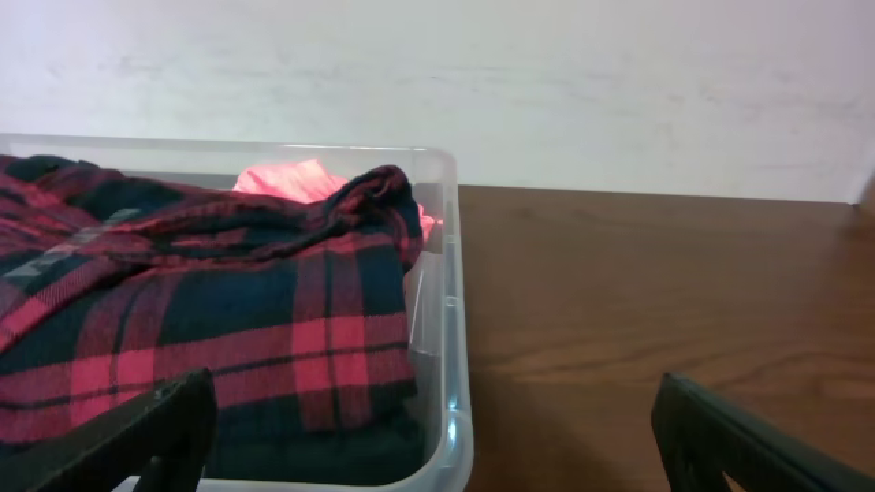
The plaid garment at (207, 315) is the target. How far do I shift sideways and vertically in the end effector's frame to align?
left: 9 centimetres / down: 3 centimetres
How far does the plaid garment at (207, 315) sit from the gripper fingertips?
roughly 12 centimetres
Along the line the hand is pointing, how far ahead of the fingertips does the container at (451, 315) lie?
roughly 8 centimetres
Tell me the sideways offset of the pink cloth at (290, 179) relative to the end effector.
left: 10 centimetres
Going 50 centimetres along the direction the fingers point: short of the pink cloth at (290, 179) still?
no
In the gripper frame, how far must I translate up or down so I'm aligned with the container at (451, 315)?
down: 3 centimetres
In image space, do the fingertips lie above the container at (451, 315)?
no
